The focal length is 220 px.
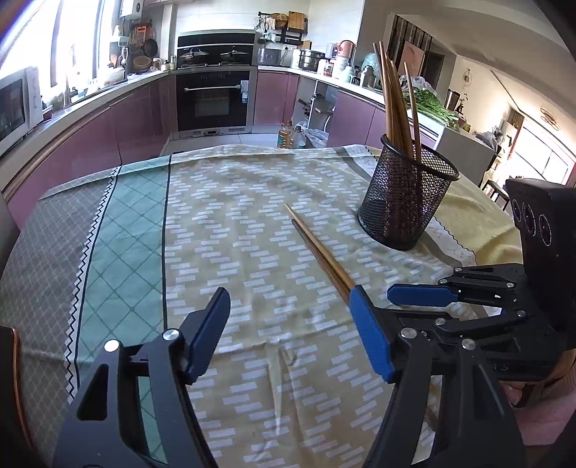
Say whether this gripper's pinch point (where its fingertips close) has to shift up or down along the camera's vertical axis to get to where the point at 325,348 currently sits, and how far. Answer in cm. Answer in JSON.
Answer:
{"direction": "down", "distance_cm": 4.4}

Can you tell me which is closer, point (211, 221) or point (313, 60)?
point (211, 221)

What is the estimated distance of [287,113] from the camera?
2158 millimetres

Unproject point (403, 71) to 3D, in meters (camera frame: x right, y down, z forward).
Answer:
(1.825, -2.620, 2.516)

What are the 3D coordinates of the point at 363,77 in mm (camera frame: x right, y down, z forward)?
(470, -991, 1105)

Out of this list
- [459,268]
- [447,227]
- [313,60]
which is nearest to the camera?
[459,268]

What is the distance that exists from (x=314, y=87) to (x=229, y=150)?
5.389 feet

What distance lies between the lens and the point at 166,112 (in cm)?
170.4

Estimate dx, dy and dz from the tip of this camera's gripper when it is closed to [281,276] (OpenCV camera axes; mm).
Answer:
(-6, 0, 45)

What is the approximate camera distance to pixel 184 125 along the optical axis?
194.2 cm

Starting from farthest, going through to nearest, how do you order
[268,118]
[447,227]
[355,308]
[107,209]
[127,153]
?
[268,118] > [127,153] > [447,227] > [107,209] > [355,308]

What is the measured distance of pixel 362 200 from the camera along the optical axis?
0.894 feet

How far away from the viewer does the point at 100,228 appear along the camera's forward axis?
17.3cm

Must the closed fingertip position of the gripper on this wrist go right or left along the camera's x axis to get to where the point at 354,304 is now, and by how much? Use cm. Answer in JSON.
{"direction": "right", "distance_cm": 3.3}

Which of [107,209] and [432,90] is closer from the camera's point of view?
[107,209]

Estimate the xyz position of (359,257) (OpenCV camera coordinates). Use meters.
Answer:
(0.065, 0.023, 0.201)

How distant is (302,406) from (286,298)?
0.266 feet

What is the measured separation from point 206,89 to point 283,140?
982 mm

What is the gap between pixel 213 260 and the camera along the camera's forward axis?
0.17 meters

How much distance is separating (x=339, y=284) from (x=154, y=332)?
0.15 meters

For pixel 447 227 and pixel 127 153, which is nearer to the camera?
pixel 447 227

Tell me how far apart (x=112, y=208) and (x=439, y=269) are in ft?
1.22

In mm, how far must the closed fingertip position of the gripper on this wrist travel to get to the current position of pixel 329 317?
47

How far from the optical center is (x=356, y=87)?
1.00 metres

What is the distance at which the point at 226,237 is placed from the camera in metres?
0.20

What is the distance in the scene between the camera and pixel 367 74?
42.62 inches

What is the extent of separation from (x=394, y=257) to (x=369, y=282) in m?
0.05
